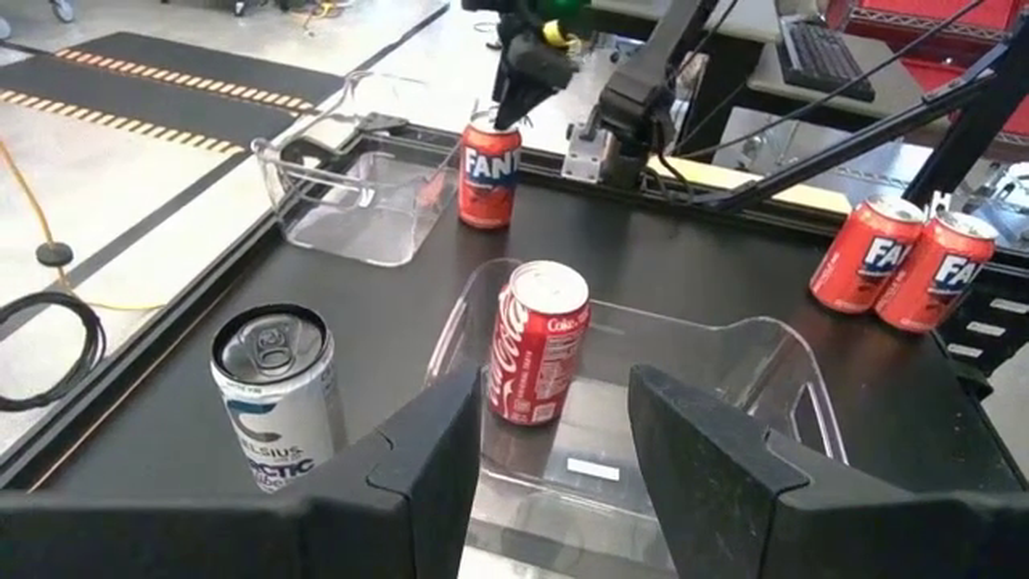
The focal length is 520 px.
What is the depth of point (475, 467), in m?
0.093
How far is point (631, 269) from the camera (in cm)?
60.2
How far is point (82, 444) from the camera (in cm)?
36.8
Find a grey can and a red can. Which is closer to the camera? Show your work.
Grey can: at (275, 394), depth ≈ 24.5 cm
Red can: at (536, 341), depth ≈ 35.2 cm
Comparison: 24.5 < 35.2
Answer: grey can
